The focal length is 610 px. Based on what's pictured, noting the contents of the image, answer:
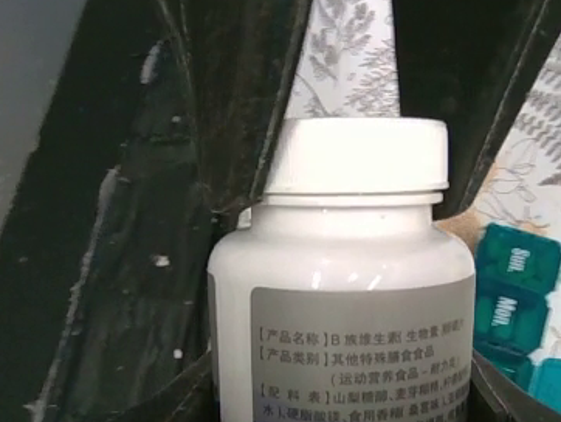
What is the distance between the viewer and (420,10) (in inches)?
4.66

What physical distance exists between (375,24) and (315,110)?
70 millimetres

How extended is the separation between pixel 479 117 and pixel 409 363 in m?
0.046

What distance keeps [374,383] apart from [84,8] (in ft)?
1.276

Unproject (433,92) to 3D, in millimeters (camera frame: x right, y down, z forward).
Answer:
(29, -22, 116)

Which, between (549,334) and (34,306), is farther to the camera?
(34,306)

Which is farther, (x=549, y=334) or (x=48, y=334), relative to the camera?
(x=48, y=334)

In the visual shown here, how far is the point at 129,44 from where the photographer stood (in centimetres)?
40.3

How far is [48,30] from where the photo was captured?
0.418 m

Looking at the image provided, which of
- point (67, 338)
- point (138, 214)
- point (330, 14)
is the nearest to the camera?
point (67, 338)

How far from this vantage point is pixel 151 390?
30.7 cm

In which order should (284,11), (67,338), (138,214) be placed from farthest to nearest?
1. (138,214)
2. (67,338)
3. (284,11)

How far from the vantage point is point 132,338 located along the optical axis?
0.320 meters

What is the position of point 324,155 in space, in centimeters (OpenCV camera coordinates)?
(0.7, -0.8, 9.5)

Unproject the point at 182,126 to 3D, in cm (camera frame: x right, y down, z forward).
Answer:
(-5.6, -4.8, 37.2)

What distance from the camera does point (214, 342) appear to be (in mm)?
108

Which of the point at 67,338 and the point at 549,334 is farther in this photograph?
the point at 67,338

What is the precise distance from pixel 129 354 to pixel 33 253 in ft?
0.268

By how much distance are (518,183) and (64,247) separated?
249 mm

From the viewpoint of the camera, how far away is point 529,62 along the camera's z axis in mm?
103

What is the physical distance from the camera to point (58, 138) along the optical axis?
0.379 meters

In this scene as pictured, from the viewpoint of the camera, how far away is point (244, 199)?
10.0 centimetres

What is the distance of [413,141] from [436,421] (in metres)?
0.046
